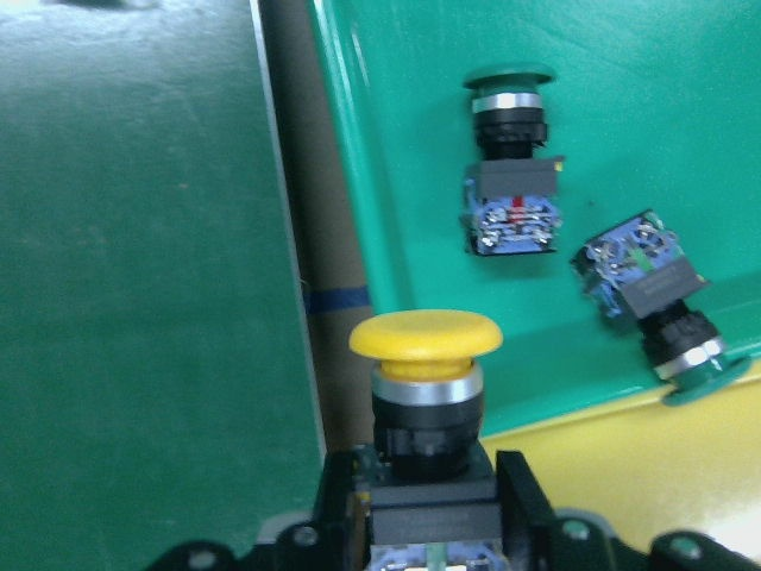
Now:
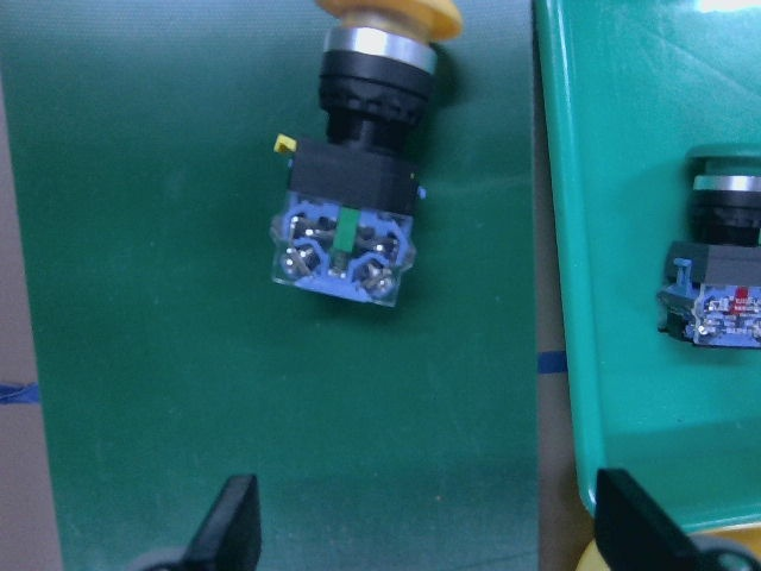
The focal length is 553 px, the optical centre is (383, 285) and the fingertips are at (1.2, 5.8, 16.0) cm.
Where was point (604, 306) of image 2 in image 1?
[411, 234]
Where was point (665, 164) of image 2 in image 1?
[452, 96]
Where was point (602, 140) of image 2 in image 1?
[389, 80]
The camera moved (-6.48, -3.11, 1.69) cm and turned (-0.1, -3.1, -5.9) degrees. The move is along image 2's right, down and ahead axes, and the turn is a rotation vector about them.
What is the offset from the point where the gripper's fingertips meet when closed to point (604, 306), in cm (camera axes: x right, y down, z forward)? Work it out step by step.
Match in image 1: (411, 234)
Lens distortion: small
With the camera's turn undone = (411, 234) rotated by (0.1, 3.1, 5.9) degrees = (446, 238)
Shift in x = 446 − 604 = -158 px
Pixels from centre = 446 − 383 = 63 px
Depth = (focal length × move right − pixels from centre × move ahead) / shift = (553 × (-6.48) − 63 × 1.69) / (-158) = (-3583.44 − 106.47) / (-158) = -3689.91 / (-158) = 23.4 cm
Right of the camera = (x − centre x) × depth / focal length = (604 − 383) × 23.4 / 553 = 9.4 cm
Down from the camera = (y − centre y) × depth / focal length = (306 − 285) × 23.4 / 553 = 0.9 cm
From the fingertips = (right, down, depth) − fingertips = (9.4, 0.9, 23.4) − (1.2, 5.8, 16.0) = (8.2, -4.9, 7.4) cm
Between the fingers? no
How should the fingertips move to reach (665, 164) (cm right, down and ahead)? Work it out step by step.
Match in image 1: (452, 96)
Lens distortion: small
With the camera's turn undone = (452, 96) rotated by (0.1, 3.1, 5.9) degrees = (502, 103)
Shift in x = 502 − 665 = -163 px
Pixels from centre = 502 − 383 = 119 px
Depth = (focal length × move right − pixels from centre × move ahead) / shift = (553 × (-6.48) − 119 × 1.69) / (-163) = (-3583.44 − 201.11) / (-163) = -3784.55 / (-163) = 23.2 cm
Right of the camera = (x − centre x) × depth / focal length = (665 − 383) × 23.2 / 553 = 11.8 cm
Down from the camera = (y − centre y) × depth / focal length = (164 − 285) × 23.2 / 553 = -5.1 cm
From the fingertips = (right, down, depth) − fingertips = (11.8, -5.1, 23.2) − (1.2, 5.8, 16.0) = (10.6, -10.9, 7.2) cm
Between the fingers? no
